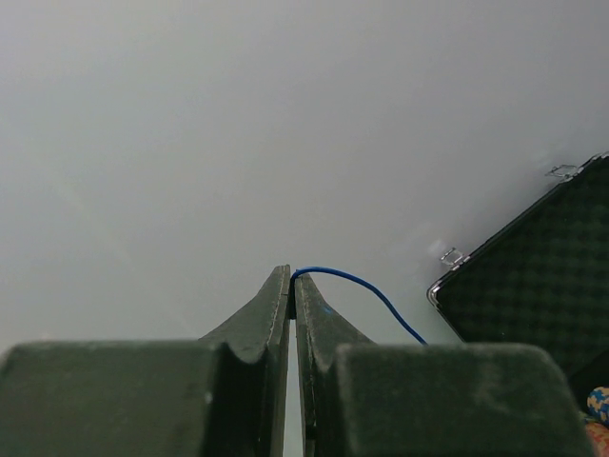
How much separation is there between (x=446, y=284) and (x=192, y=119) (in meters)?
0.378

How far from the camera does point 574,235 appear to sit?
47.4cm

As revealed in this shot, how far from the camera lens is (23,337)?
47.0 centimetres

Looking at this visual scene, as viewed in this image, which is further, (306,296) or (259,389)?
(306,296)

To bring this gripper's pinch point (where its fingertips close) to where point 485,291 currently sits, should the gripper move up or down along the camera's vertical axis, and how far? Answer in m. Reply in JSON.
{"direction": "down", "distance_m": 0.059}

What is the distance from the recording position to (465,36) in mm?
466

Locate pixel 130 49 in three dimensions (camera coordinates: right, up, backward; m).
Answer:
(-0.196, 0.215, -0.435)

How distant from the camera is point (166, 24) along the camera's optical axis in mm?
434

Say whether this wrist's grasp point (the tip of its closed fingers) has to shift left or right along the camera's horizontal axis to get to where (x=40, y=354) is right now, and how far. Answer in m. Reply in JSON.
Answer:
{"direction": "left", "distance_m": 0.022}

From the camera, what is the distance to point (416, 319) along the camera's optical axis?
0.511 metres

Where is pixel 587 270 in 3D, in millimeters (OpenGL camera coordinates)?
(373, -50, -473)

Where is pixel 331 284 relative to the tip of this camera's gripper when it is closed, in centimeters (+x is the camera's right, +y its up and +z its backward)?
(4.7, -5.1, -34.9)

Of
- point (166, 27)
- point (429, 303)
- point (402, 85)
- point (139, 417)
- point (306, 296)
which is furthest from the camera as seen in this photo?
point (429, 303)

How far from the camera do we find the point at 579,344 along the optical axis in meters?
0.470

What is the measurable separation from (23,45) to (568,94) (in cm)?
67.7

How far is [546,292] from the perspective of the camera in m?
0.475

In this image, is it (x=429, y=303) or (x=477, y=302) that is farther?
(x=429, y=303)

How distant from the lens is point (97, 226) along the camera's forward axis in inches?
18.22

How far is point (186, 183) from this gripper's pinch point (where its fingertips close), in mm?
354

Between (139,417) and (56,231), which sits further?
(56,231)

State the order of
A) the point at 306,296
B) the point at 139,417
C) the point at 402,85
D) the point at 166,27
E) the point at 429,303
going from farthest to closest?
1. the point at 429,303
2. the point at 402,85
3. the point at 166,27
4. the point at 306,296
5. the point at 139,417

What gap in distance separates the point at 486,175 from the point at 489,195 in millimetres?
27

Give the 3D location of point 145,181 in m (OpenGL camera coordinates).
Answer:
(-0.188, 0.063, -0.460)

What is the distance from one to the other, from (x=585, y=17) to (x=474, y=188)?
0.829 feet

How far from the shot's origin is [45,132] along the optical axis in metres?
0.440

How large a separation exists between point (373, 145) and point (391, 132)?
28mm

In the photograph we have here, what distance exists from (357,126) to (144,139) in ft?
0.871
